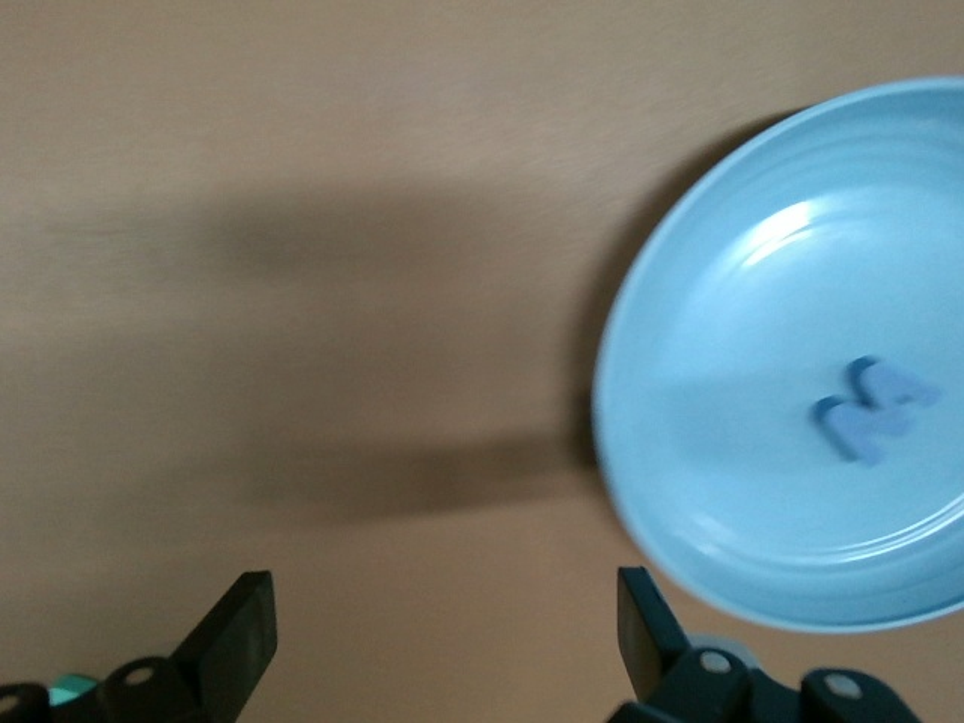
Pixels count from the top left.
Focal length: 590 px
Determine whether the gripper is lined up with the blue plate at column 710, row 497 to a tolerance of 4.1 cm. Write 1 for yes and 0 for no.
0
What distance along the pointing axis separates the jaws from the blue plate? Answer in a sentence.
The forward offset of the blue plate from the gripper's fingertips along the tool axis is 6 cm.
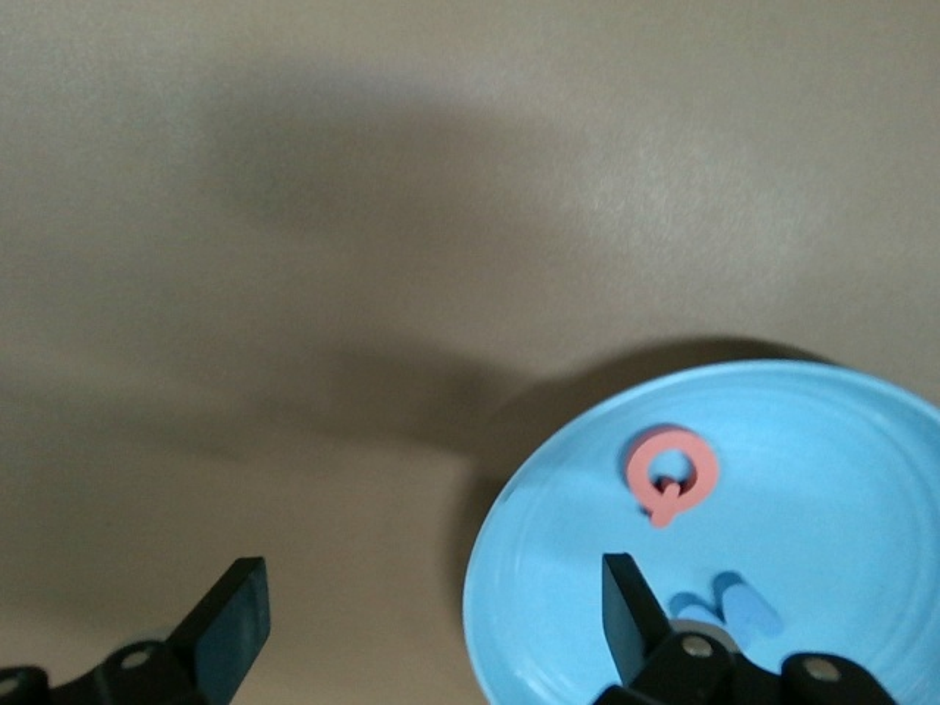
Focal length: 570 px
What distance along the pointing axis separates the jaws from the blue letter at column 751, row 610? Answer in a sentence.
The forward offset of the blue letter at column 751, row 610 from the gripper's fingertips along the tool axis is 5 cm.
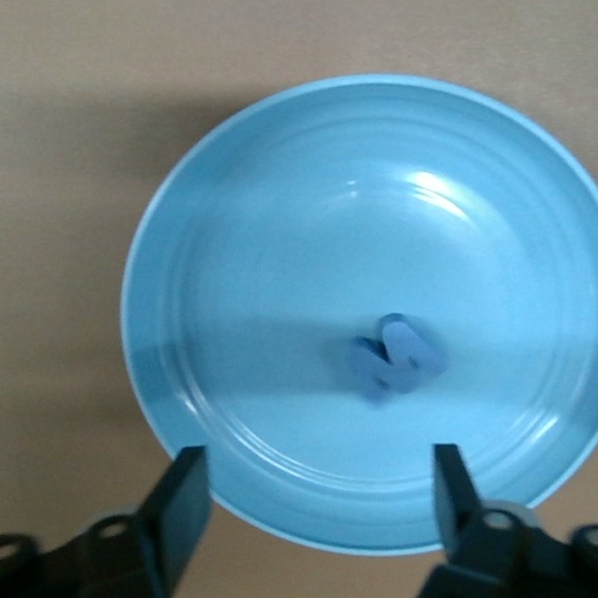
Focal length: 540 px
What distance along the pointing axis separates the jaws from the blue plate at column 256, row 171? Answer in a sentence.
The forward offset of the blue plate from the gripper's fingertips along the tool axis is 5 cm.
